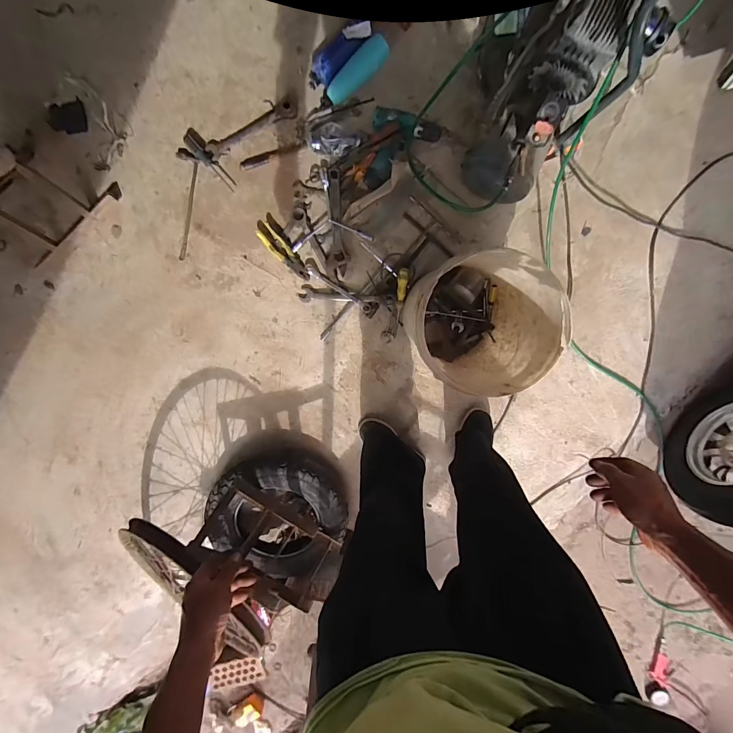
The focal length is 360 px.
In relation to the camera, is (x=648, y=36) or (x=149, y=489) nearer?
(x=648, y=36)

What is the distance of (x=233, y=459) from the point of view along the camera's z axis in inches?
44.97

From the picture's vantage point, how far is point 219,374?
110.9cm

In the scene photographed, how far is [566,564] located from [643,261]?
978mm

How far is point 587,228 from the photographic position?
104.5 centimetres

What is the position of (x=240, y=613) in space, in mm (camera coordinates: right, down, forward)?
(-311, 607, 895)

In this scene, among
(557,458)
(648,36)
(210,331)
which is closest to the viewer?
(648,36)

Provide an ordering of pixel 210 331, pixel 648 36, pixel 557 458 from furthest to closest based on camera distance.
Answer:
pixel 557 458
pixel 210 331
pixel 648 36

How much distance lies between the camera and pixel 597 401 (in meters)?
1.164

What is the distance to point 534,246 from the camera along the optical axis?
105.9 cm

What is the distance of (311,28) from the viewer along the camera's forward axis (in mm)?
1009

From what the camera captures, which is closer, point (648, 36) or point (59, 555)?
point (648, 36)

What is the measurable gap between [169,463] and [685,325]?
1.683 metres

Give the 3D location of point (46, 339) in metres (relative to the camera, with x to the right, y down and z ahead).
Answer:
(-0.981, -0.084, 1.114)

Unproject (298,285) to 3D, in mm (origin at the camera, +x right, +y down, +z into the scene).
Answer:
(-199, -238, 1064)

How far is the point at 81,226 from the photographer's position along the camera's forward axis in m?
1.072

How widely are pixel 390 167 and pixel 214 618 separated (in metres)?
1.026

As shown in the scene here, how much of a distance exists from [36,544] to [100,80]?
145.7 centimetres

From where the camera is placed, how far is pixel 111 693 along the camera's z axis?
1337 mm

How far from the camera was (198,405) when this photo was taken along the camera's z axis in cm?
111.8

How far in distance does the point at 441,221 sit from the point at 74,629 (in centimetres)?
178.9

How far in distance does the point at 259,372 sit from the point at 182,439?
32.5 centimetres

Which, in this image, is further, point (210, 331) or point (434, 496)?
point (434, 496)
